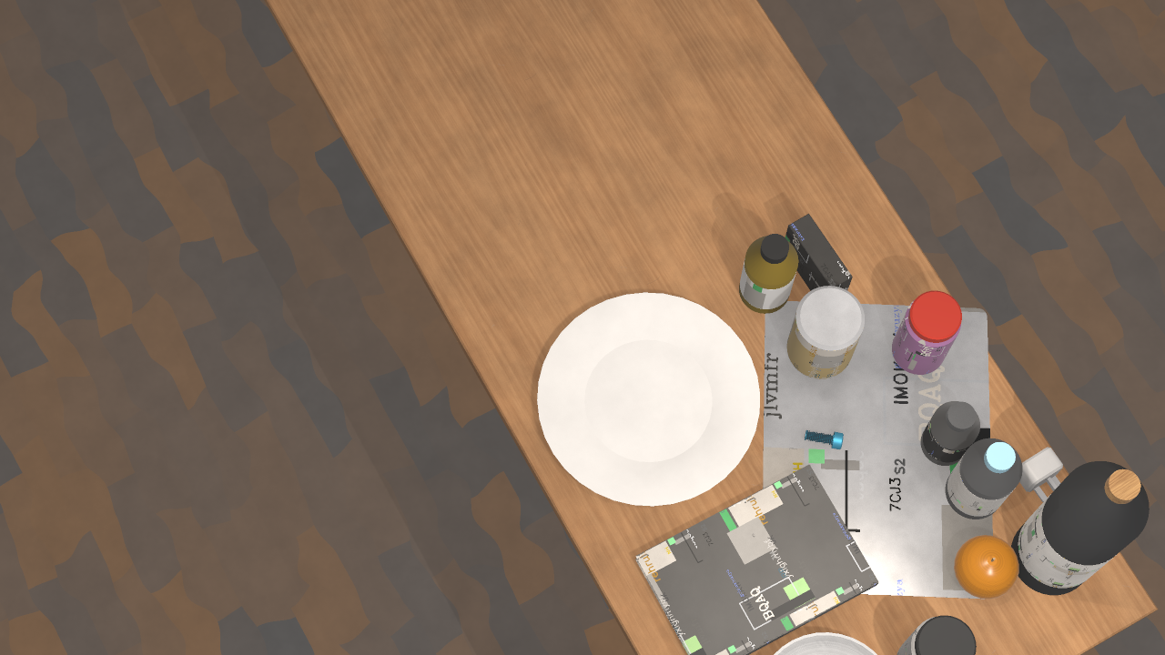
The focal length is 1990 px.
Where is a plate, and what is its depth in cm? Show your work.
Location: (648, 398)
Edge pixels: (537, 399), (759, 399)
Span in pixels = 759 - 537 = 222 px
True span: about 24.6 cm
Depth = focal length * true span / span in pixels = 1990 * 24.6 / 222 = 220.5 cm
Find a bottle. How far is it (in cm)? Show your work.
Location: (1080, 527)
Edge pixels: (1050, 494), (1107, 561)
Span in pixels = sqrt((1107 - 1050)^2 + (561 - 494)^2) = 88 px
True span: about 8.7 cm
Depth = focal length * true span / span in pixels = 1990 * 8.7 / 88 = 196.7 cm
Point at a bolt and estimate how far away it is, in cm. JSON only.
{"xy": [825, 438], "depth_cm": 218.7}
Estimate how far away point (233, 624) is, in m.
2.866
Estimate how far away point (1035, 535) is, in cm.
204.1
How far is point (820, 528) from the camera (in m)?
2.150
